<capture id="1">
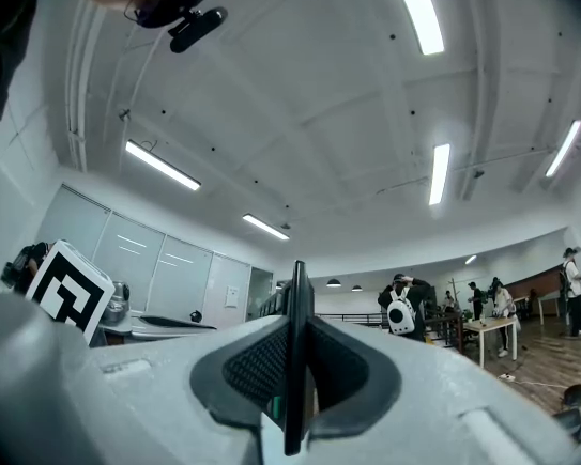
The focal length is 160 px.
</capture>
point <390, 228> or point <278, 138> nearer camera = Point <278, 138>.
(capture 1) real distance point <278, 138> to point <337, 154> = 0.97 m.
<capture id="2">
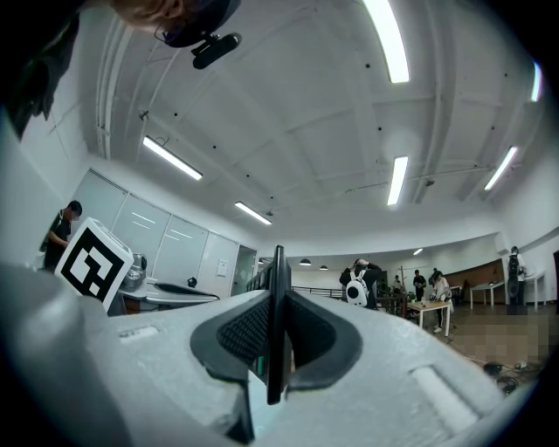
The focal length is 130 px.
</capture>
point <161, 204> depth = 2.22 m.
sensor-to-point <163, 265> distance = 2.11 m.
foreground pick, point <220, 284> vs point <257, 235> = Point <220, 284>.
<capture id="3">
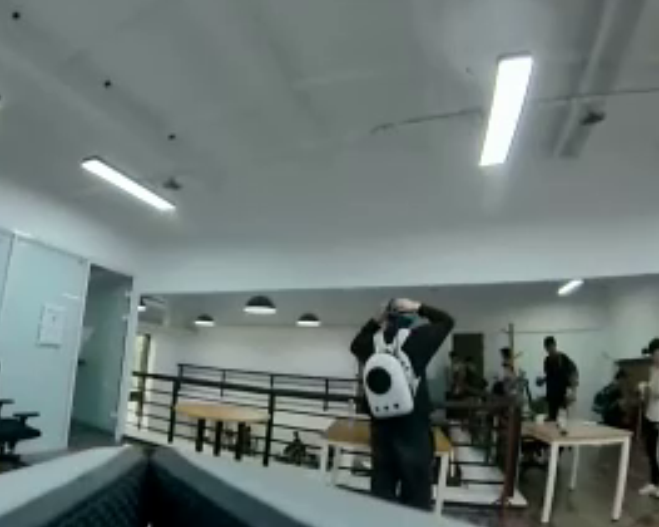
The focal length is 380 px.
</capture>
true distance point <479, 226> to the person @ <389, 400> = 2.38 m.
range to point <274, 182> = 4.61 m.
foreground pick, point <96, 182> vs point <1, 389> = Point <1, 389>.
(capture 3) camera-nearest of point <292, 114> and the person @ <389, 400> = The person @ <389, 400>.
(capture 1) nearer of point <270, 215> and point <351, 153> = Point <351, 153>.
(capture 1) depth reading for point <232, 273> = 3.50 m.
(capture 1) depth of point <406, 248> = 2.94 m.
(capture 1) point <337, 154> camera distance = 2.41 m.
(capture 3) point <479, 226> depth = 4.10 m.
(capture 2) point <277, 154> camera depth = 2.45 m.
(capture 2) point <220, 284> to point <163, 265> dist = 1.53 m.
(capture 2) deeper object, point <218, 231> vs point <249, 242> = Point <249, 242>.
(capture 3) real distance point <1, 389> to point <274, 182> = 3.83 m.
